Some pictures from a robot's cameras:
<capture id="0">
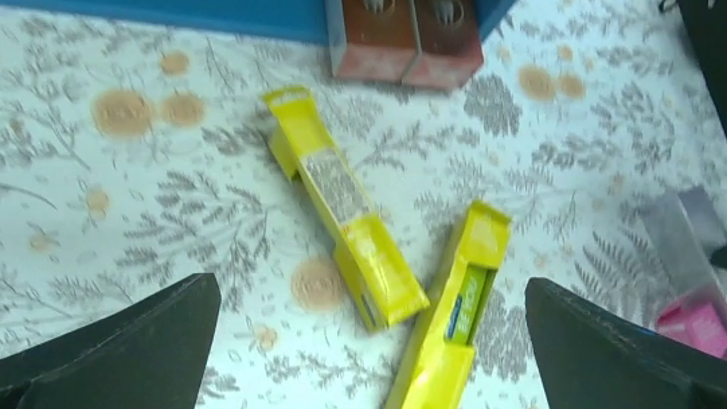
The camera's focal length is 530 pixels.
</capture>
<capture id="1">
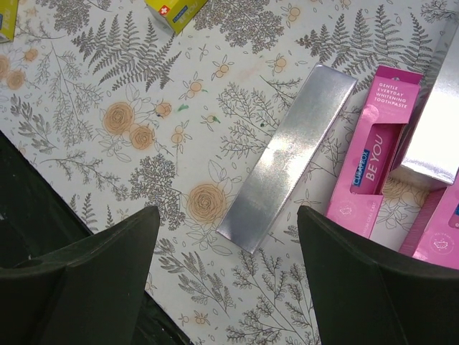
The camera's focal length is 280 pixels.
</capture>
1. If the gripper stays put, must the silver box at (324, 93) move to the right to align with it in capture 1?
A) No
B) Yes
A
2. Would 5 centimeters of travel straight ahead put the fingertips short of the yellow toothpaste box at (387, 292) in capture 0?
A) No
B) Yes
B
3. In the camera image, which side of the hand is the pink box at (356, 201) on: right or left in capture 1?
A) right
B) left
A
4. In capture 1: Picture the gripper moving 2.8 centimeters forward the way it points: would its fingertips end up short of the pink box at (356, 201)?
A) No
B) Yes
B
